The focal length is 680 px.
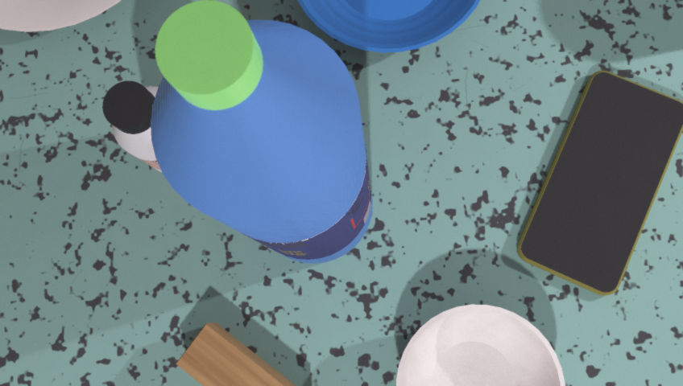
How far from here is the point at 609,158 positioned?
49.2 centimetres

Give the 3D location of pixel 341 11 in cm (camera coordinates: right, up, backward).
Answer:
(0.0, 14.1, -52.5)

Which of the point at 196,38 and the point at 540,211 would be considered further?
the point at 540,211

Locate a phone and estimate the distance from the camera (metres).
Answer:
[602,182], 0.490 metres

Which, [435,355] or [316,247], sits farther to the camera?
[435,355]

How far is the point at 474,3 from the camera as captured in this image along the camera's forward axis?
504 millimetres

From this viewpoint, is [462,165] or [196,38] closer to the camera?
[196,38]

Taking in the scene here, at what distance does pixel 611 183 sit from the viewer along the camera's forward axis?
0.49m

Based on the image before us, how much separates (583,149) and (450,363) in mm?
183

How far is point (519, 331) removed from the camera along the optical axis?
46.0 centimetres

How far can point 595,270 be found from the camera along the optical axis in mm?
479

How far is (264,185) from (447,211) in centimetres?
27.0

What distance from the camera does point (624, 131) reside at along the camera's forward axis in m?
0.49

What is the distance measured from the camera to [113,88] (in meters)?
0.41

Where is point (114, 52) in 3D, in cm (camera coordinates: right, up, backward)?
(-18.1, 11.2, -54.1)

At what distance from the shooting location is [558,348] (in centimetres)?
48.0

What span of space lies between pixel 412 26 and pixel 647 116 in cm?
18.5

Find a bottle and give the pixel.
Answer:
(262, 131)

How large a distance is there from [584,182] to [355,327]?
197 millimetres
